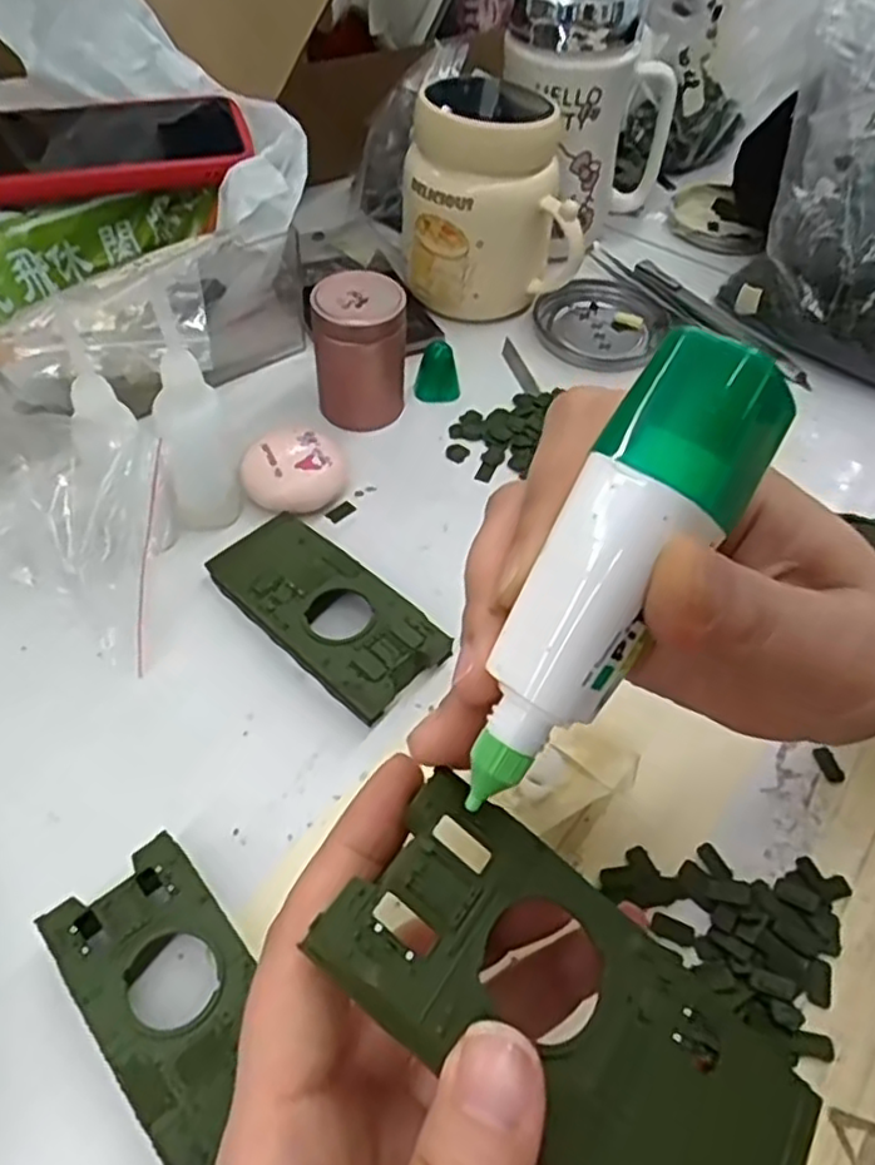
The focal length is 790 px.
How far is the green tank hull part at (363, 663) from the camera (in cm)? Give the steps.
Endpoints: (243, 537), (408, 686)
True span ~ 9.2 cm
Span in the image = sqrt((408 - 243)**2 + (686 - 537)**2) = 222 px
Depth = focal length * true span / span in the image = 790 * 9.2 / 222 = 32.7 cm
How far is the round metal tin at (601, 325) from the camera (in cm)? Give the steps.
Endpoints: (533, 323), (670, 323)
True span ~ 8.2 cm
Span in the image = 670 - 533 = 137 px
Depth = focal length * true span / span in the image = 790 * 8.2 / 137 = 47.3 cm
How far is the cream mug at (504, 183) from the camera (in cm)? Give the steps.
Endpoints: (485, 73), (485, 323)
True span ~ 14.2 cm
Span in the image = 323 - 73 = 250 px
Depth = focal length * true span / span in the image = 790 * 14.2 / 250 = 44.9 cm
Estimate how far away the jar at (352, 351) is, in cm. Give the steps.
Endpoints: (358, 270), (358, 433)
True span ~ 8.1 cm
Span in the image = 433 - 270 = 163 px
Depth = focal length * true span / span in the image = 790 * 8.1 / 163 = 39.3 cm
